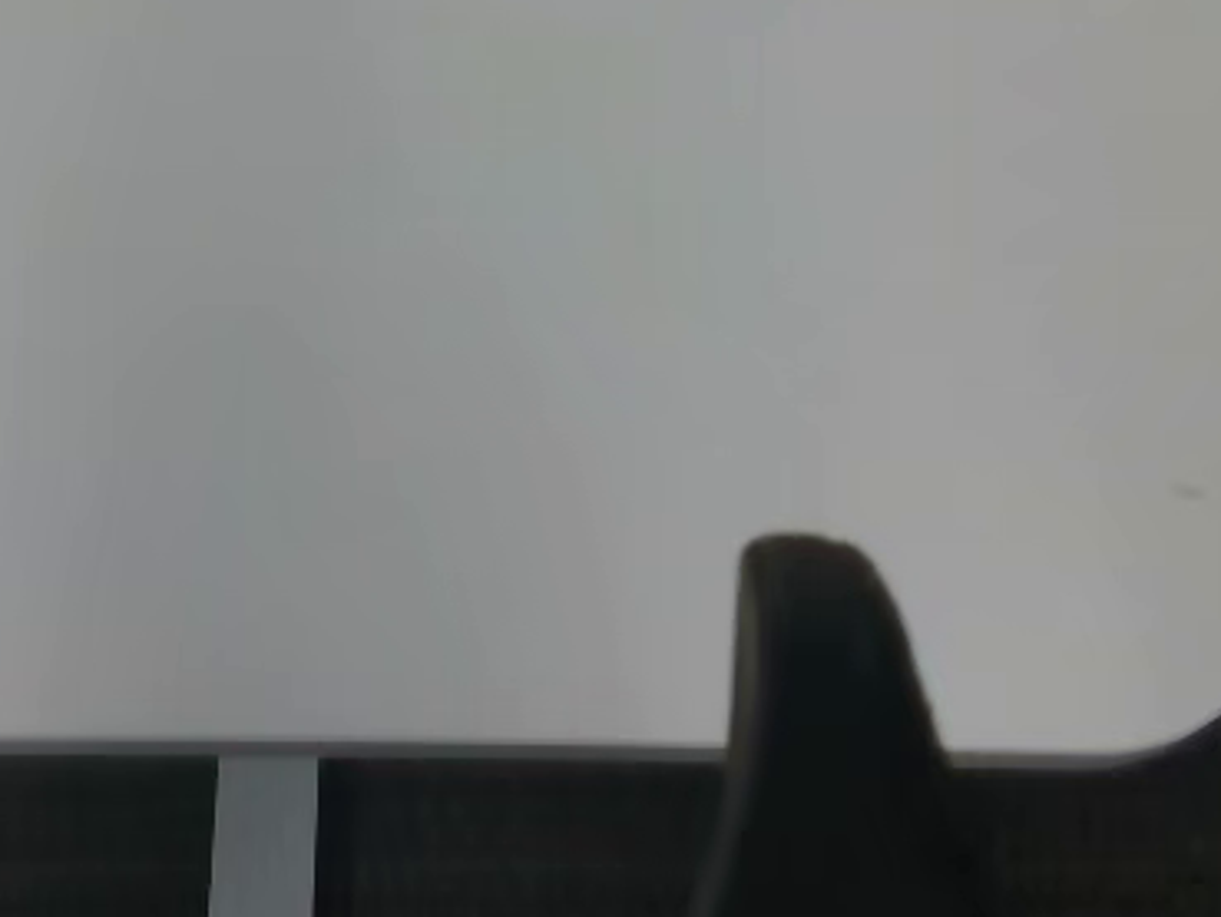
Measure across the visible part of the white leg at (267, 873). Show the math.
Physical span ~ 6.1 cm
Opposite edges: (212, 871), (312, 876)
Span in the image = sqrt((312 - 212)**2 + (876 - 871)**2) = 100 px
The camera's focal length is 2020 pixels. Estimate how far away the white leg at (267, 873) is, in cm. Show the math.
Depth = focal length * physical span / span in the image = 2020 * 6.1 / 100 = 123.2 cm
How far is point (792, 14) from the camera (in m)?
0.548
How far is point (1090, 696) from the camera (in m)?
0.465
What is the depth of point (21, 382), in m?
0.513
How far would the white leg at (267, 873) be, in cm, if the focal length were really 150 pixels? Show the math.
Depth = focal length * physical span / span in the image = 150 * 6.1 / 100 = 9.2 cm
